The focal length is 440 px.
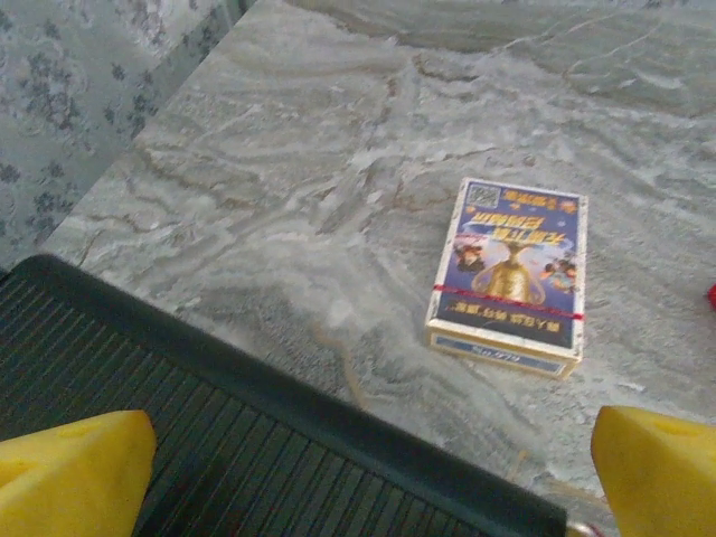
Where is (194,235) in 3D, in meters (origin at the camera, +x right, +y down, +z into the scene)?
(-0.093, -0.019, 0.241)

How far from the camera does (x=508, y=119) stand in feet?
0.905

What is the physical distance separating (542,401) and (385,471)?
94 millimetres

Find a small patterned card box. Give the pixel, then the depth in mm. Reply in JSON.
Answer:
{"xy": [509, 274], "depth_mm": 186}

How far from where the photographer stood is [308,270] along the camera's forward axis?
0.221 m

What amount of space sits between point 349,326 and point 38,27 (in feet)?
0.883

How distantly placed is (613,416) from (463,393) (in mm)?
94

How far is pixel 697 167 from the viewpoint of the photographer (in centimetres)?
23.8

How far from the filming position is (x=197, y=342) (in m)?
0.132

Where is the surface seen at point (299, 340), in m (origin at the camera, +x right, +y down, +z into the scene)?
(-0.029, 0.032, 0.198)

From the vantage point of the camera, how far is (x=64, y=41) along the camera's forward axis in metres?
0.286

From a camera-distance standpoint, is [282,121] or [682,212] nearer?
[682,212]

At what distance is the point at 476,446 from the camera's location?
0.540 feet

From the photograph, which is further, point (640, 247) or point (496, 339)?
point (640, 247)

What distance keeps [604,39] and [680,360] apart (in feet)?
0.840

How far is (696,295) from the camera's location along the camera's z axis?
0.632 feet

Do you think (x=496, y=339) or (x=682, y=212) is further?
(x=682, y=212)

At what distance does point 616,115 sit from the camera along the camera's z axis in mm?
269
